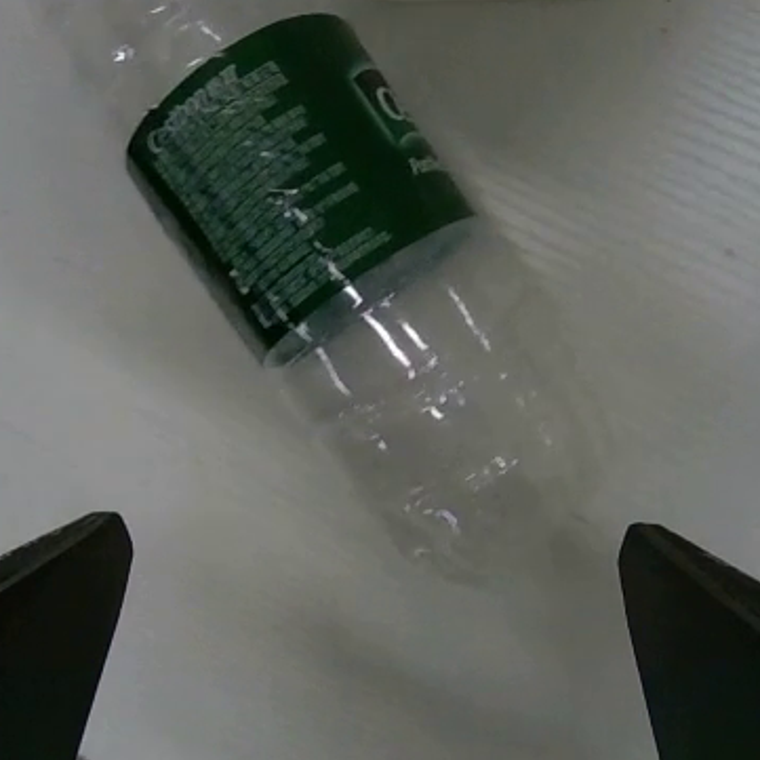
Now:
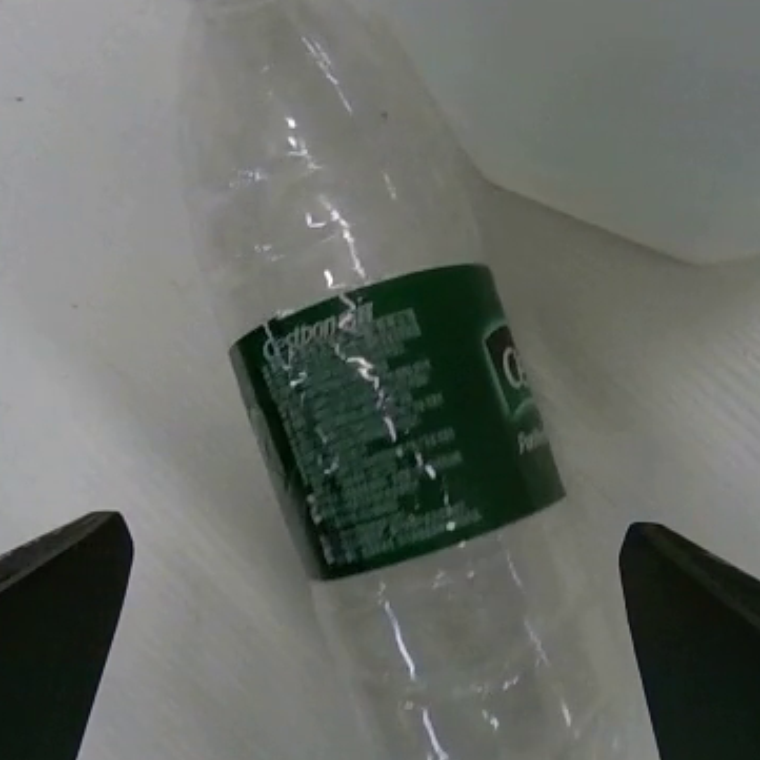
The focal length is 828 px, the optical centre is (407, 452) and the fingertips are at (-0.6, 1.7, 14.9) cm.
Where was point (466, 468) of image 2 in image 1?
[363, 195]
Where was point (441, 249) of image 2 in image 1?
[287, 1]
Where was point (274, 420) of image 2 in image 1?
[181, 212]
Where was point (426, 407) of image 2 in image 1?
[310, 148]
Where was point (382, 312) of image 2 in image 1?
[245, 71]
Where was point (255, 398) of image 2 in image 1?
[161, 202]
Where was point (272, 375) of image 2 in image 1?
[165, 167]
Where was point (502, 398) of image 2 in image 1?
[383, 127]
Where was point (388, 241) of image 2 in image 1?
[233, 3]
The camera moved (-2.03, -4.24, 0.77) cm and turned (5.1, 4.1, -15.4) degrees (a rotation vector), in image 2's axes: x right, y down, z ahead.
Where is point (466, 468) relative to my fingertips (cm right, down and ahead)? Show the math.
Match in image 1: (363, 195)
Lens distortion: small
Corrected for the turn = (363, 195) rotated by (-5.1, -4.1, 15.4) degrees = (365, 262)
Disparity in y = 262 - 468 = -206 px
Pixels from centre = 262 - 452 = -190 px
Depth = (focal length · move down - pixels from centre · move ahead) / disparity = (828 · (-4.24) - (-190) · 0.77) / (-206) = (-3510.72 - (-146.3)) / (-206) = -3364.42 / (-206) = 16.3 cm
Right of the camera = (x - centre x) · depth / focal length = (466 - 407) · 16.3 / 828 = 1.2 cm
Down from the camera = (y - centre y) · depth / focal length = (468 - 452) · 16.3 / 828 = 0.3 cm
Offset = (right, down, depth) - fingertips = (1.2, 0.3, 16.3) - (-0.6, 1.7, 14.9) = (1.8, -1.4, 1.4) cm
Would the fingertips close on that exact spot? no
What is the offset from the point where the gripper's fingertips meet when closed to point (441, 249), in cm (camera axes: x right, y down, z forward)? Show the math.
Match in image 1: (287, 1)
Lens distortion: small
Corrected for the turn = (287, 1) rotated by (-5.1, -4.1, 15.4) degrees = (344, 66)
Disparity in y = 66 - 249 = -183 px
Pixels from centre = 66 - 452 = -386 px
Depth = (focal length · move down - pixels from centre · move ahead) / disparity = (828 · (-4.24) - (-386) · 0.77) / (-183) = (-3510.72 - (-297.22)) / (-183) = -3213.5 / (-183) = 17.6 cm
Right of the camera = (x - centre x) · depth / focal length = (441 - 407) · 17.6 / 828 = 0.7 cm
Down from the camera = (y - centre y) · depth / focal length = (249 - 452) · 17.6 / 828 = -4.3 cm
Offset = (right, down, depth) - fingertips = (0.7, -4.3, 17.6) - (-0.6, 1.7, 14.9) = (1.3, -6.0, 2.7) cm
Would the fingertips close on that exact spot? no
